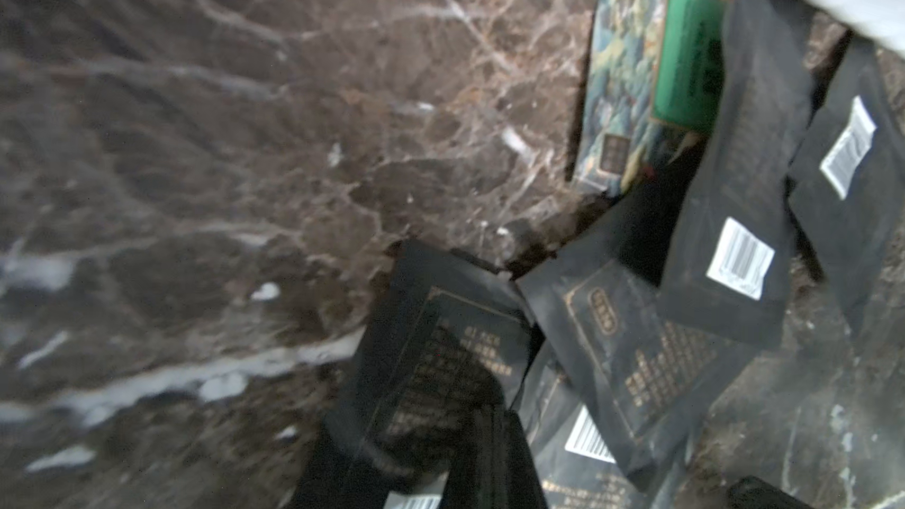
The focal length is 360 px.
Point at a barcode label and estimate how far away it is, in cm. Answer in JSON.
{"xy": [742, 257], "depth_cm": 10.3}
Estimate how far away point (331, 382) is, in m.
0.084
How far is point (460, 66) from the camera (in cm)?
8.4
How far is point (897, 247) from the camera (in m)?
0.171
